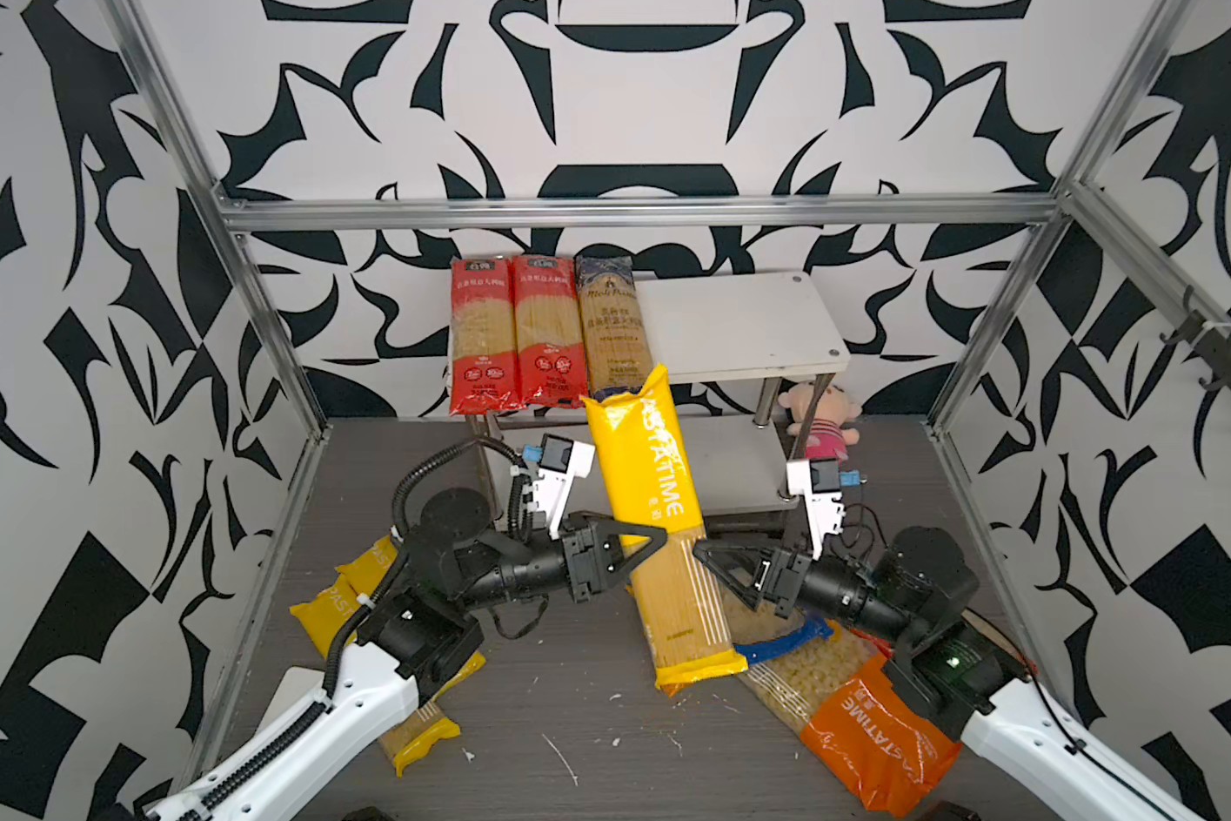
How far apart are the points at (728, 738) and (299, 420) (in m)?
0.944
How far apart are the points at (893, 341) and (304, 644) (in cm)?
107.8
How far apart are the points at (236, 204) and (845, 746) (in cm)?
111.1
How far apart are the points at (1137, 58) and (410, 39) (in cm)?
88.8
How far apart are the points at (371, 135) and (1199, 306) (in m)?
1.018
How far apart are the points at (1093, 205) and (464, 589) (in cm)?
95.8
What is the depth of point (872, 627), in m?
0.590
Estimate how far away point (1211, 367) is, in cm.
70.0
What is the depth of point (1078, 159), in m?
0.903
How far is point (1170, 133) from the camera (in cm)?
79.2
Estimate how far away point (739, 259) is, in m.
1.041
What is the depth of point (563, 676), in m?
0.926
